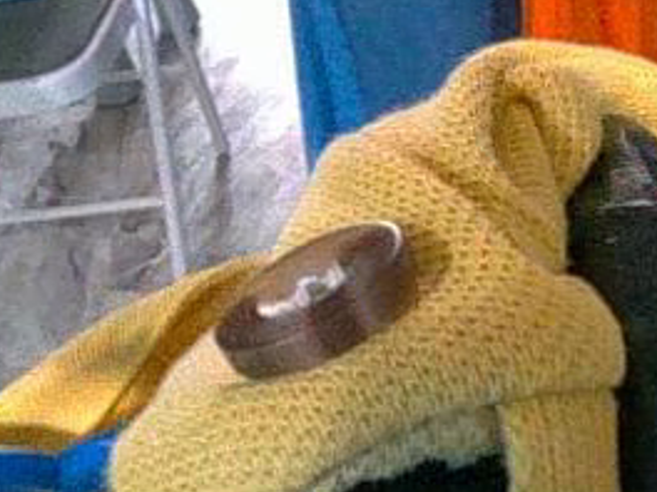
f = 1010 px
What is the distance between the camera and the brown button at (344, 287) (meters)?
0.061

Let me know the length of the brown button at (344, 287). (in meters)
0.013

What depth does the camera see the yellow cloth at (503, 361) at (meters)?
0.059

